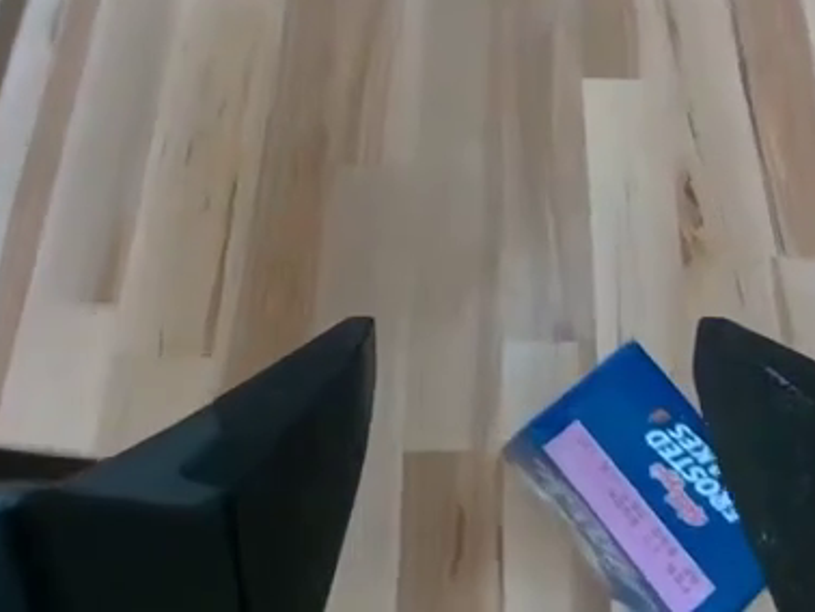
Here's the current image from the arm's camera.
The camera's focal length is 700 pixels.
* **the box at (x=637, y=505) depth from viewpoint:** 7.3 inches.
* **the box at (x=637, y=505) left-right relation to gripper:** Right.
* **Aim at the box at (x=637, y=505) image vertical direction:** Down.
